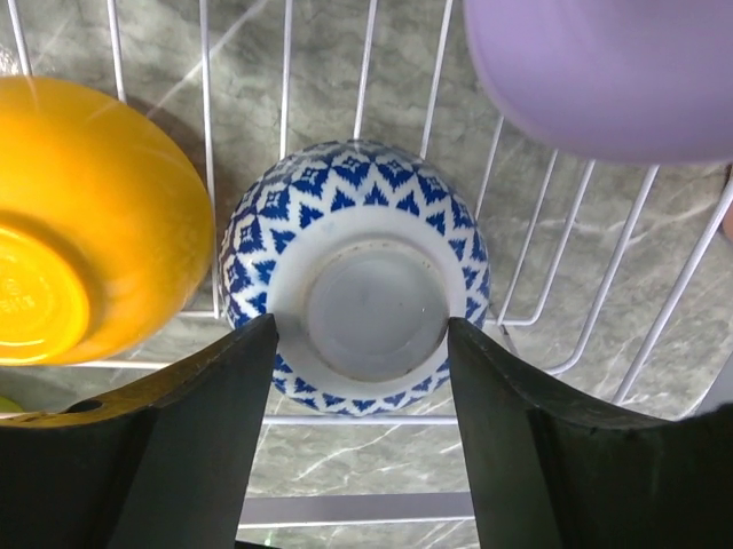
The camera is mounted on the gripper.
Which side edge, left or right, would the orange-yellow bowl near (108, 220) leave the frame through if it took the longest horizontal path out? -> right
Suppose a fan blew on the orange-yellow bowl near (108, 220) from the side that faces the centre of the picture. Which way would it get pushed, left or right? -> left
